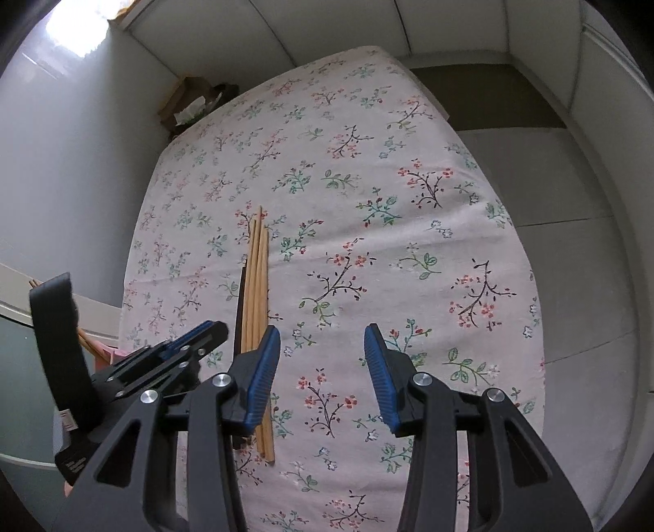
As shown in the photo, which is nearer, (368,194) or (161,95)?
(368,194)

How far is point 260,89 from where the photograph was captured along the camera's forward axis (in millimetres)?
386

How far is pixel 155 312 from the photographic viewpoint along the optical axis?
12.61 inches

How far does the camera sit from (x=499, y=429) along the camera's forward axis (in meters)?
0.047

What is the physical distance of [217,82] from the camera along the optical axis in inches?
27.13

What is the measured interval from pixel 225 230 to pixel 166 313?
150 millimetres

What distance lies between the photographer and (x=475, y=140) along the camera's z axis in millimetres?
515

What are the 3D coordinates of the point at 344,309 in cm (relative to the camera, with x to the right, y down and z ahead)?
(1.8, 3.2, 20.7)

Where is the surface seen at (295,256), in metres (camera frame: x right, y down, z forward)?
(-0.026, -0.014, 0.245)

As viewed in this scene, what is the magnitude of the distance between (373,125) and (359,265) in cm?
17.3

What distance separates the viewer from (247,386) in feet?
0.239

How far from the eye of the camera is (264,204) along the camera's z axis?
0.936 ft

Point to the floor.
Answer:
[551,163]

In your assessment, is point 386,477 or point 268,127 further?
point 268,127

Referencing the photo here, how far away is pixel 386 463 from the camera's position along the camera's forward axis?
0.492 ft

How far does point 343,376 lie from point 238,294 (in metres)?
0.141

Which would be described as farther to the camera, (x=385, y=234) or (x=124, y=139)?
(x=124, y=139)

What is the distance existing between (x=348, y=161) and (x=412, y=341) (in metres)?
0.192
